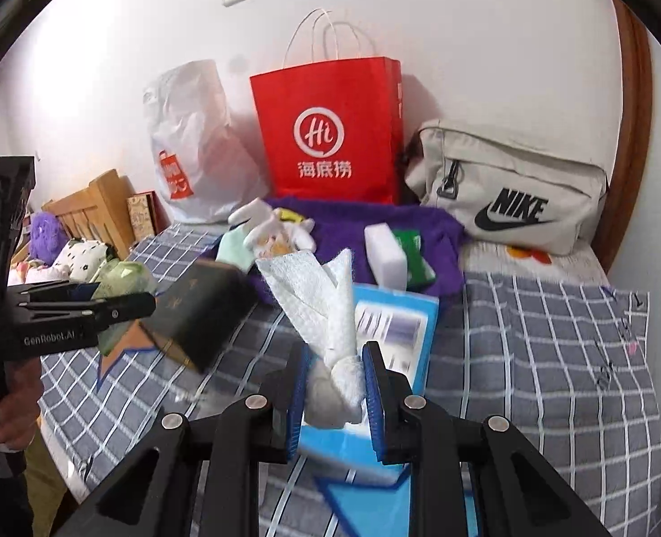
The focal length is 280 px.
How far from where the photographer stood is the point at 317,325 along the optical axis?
123 mm

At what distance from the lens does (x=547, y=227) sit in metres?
0.329

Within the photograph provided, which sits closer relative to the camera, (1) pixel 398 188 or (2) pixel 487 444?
(2) pixel 487 444

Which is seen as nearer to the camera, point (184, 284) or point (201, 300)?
point (201, 300)

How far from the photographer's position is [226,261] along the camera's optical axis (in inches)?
13.81

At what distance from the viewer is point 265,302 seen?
1.098 ft

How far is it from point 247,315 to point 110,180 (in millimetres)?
875

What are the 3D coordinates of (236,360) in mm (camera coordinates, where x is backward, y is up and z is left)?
(-278, -99, 103)

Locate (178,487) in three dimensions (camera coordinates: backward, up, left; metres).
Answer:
(-0.041, -0.050, 0.036)

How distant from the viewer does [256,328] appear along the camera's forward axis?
312 millimetres

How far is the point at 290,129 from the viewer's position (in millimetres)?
419

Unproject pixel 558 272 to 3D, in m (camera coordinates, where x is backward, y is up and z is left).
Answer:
(-0.321, -0.002, -0.352)

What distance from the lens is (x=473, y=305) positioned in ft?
0.968

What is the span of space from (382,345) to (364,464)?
3.72 inches

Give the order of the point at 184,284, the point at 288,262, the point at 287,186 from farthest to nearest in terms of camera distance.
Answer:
the point at 287,186 → the point at 184,284 → the point at 288,262

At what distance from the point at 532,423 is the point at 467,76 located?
52.1cm

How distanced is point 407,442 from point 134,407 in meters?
0.316

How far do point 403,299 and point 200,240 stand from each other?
1.334 feet

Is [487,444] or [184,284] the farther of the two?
[184,284]

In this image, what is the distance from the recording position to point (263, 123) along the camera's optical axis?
429 mm

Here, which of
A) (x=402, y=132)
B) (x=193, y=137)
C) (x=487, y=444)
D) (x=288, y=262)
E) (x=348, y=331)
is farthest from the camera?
(x=402, y=132)

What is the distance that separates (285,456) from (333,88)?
43.3 centimetres

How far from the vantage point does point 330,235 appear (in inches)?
17.24
